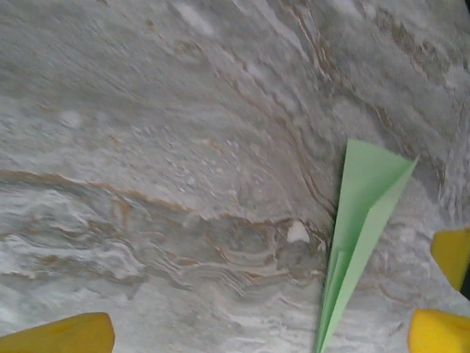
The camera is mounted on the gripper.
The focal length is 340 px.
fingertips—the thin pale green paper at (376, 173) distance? 26.1 centimeters
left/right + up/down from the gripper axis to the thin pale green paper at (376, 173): right 11.2 centimeters, down 4.0 centimeters
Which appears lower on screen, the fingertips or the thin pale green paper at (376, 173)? the fingertips
